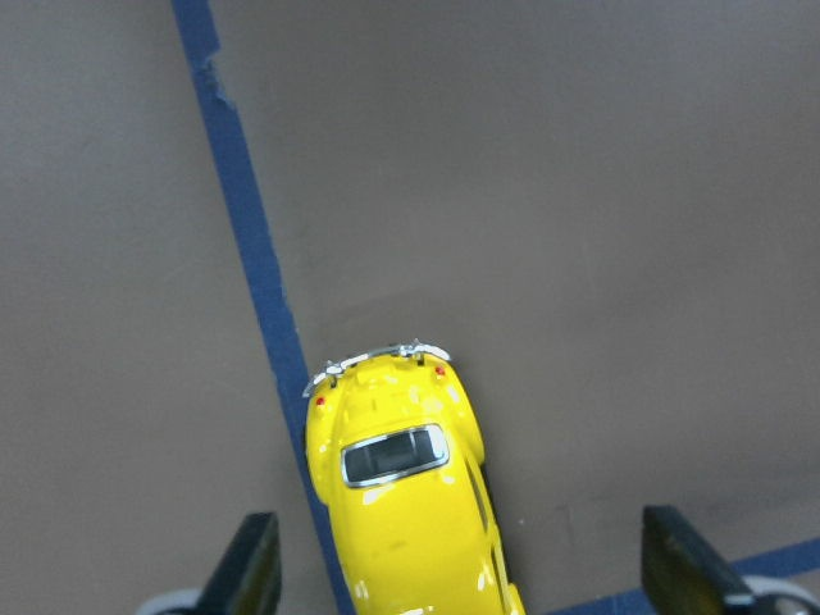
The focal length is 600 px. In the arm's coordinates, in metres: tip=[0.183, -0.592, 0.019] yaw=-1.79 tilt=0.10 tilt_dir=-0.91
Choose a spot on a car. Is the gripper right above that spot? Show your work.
Car: pixel (393, 445)
Spot straight below the gripper: (456, 522)
Offset right in the image ≈ -0.017 m
Offset up in the image ≈ 0.024 m
Image right, in the arm's axes = (cos(yaw), sin(yaw)) = (cos(-1.79), sin(-1.79)) = (-0.217, -0.976)
Image up, in the arm's axes = (-sin(yaw), cos(yaw)) = (0.976, -0.217)
Move = offset right × image right + offset up × image up = -0.017 × (-0.217, -0.976) + 0.024 × (0.976, -0.217) = (0.027, 0.011) m
Target = tip + move = (0.183, -0.592) + (0.027, 0.011) = (0.210, -0.581) m
Length of the move = √(0.027² + 0.011²) = 0.029 m
Lined up (within 0.02 m)? 0.029 ≥ 0.02, so no
